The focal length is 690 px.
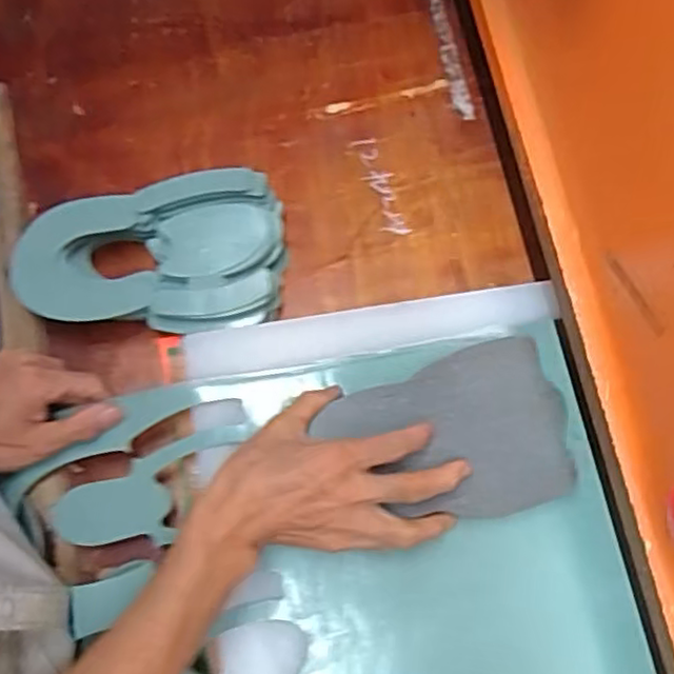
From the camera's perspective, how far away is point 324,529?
1.468ft

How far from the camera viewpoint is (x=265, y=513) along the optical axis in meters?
0.438

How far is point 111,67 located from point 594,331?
49.3 cm

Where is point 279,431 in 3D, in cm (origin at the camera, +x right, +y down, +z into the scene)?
(-4.0, 6.7, 47.4)

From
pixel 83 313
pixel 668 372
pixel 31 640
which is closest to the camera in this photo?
pixel 668 372

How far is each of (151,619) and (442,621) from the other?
0.213m

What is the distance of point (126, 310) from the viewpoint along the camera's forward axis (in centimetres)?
54.7

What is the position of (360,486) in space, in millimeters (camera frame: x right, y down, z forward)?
(15, 99, 444)

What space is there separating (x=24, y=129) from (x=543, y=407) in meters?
0.506

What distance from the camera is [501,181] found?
631mm

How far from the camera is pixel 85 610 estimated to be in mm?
466

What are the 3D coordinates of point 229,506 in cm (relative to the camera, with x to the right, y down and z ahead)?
(-6.9, 10.9, 43.3)

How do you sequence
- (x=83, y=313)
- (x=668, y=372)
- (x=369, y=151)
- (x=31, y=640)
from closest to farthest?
(x=668, y=372) → (x=31, y=640) → (x=83, y=313) → (x=369, y=151)

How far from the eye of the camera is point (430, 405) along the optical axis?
1.636 feet

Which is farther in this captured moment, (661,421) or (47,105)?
(47,105)

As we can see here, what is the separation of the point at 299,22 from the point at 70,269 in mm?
320

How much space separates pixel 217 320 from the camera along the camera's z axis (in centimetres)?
55.7

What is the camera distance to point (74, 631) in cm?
46.1

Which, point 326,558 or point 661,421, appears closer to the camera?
point 661,421

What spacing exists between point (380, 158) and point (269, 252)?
15.1cm

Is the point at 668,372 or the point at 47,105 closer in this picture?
the point at 668,372

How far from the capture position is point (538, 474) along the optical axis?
1.593ft

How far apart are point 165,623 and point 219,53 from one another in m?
0.513
